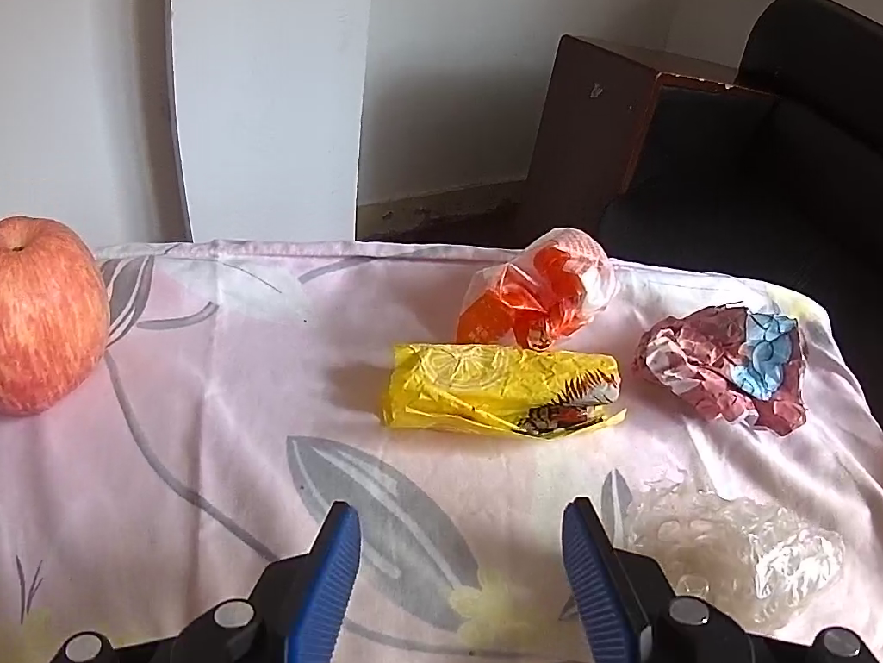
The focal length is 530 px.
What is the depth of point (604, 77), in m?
0.638
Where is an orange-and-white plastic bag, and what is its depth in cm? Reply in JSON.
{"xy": [543, 300], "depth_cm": 21.2}
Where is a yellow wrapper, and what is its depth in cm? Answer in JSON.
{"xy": [500, 390], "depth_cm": 19.9}
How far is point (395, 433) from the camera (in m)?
0.203
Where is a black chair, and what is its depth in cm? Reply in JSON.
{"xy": [857, 158], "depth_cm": 73.8}
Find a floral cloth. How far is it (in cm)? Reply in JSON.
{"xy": [194, 485], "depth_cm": 17.1}
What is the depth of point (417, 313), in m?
0.245
